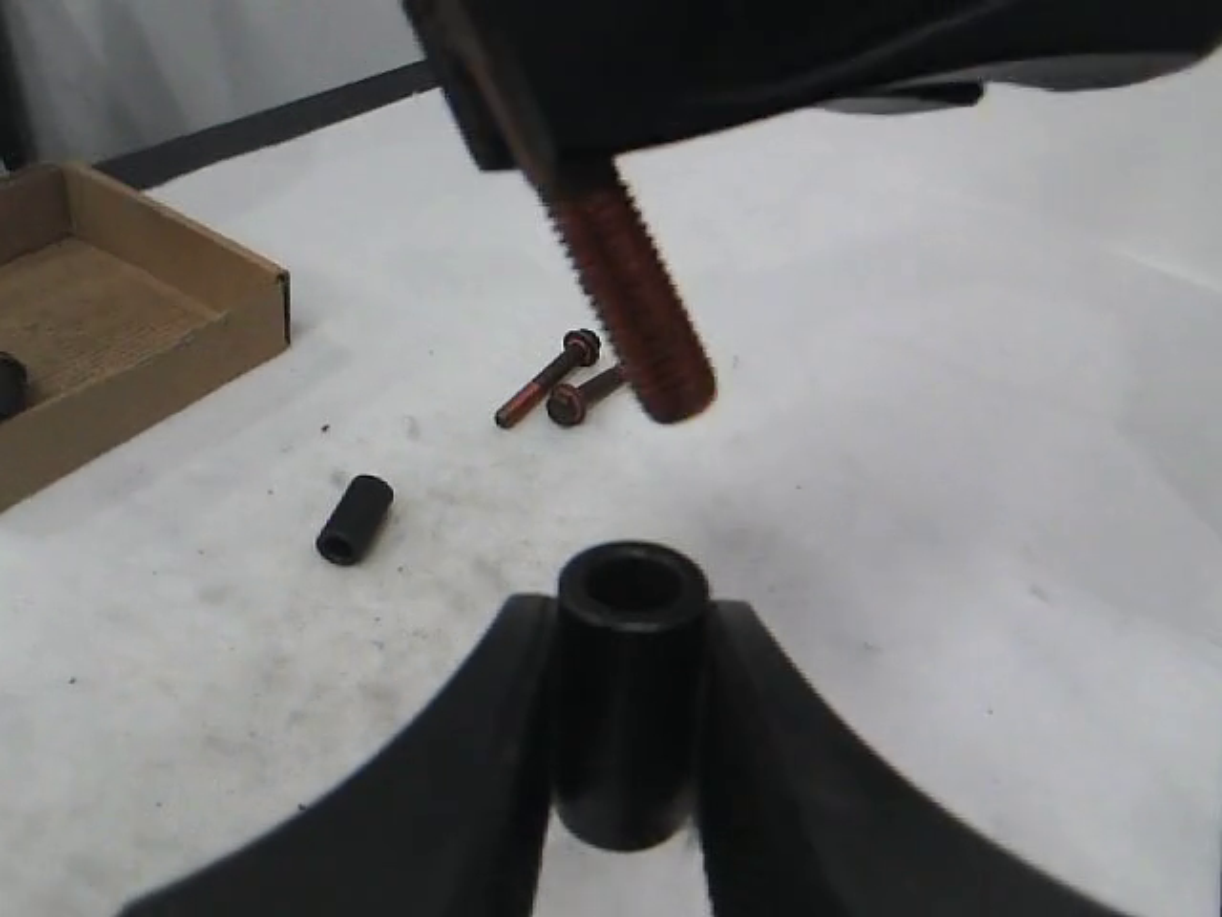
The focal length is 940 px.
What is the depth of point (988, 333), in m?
0.537
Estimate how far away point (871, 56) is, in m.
0.084
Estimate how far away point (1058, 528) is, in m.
0.415
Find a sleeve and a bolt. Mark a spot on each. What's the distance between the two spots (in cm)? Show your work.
Sleeve: at (625, 717), depth ≈ 10.3 cm
Bolt: at (640, 316), depth ≈ 9.4 cm
Difference across the image ≈ 4.3 cm
Depth difference = 10.3 − 9.4 = 0.9 cm
Straight-line distance = √(difference across the image² + depth difference²) = √(4.3² + 0.9²) = 4.4 cm
